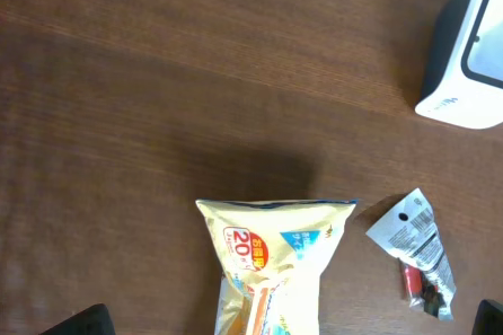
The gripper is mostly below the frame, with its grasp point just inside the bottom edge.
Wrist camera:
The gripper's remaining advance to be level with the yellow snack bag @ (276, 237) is 17.1 cm.
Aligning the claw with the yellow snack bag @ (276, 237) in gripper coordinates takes 1.5 cm to the left and 8.4 cm down.
